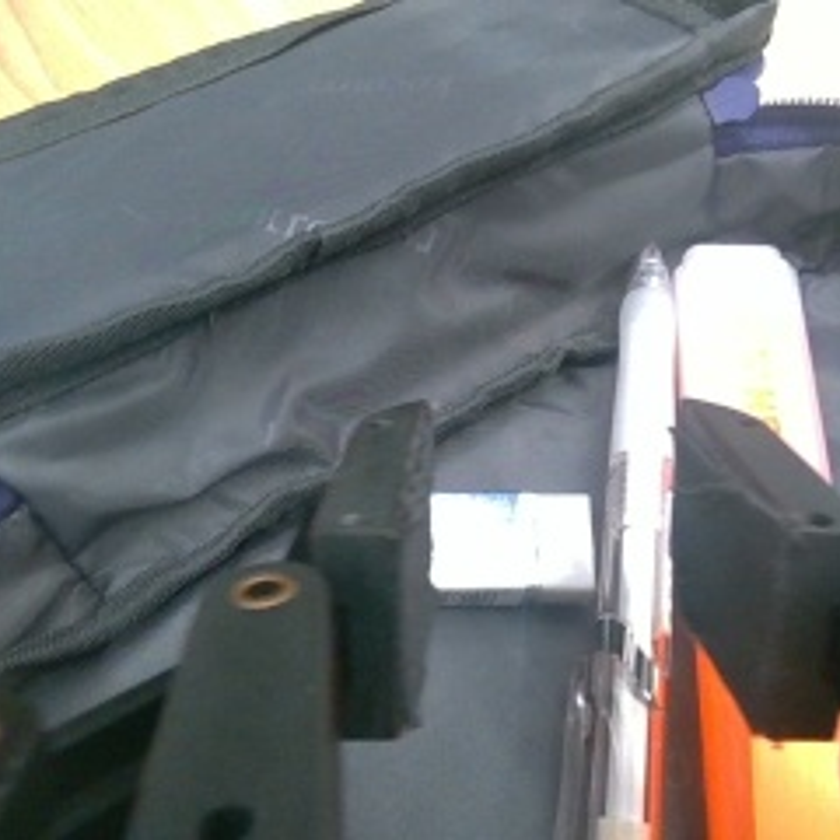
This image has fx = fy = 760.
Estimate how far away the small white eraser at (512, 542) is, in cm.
13.2
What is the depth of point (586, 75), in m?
0.160
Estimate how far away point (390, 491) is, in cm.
8.0
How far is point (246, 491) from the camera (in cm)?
13.9
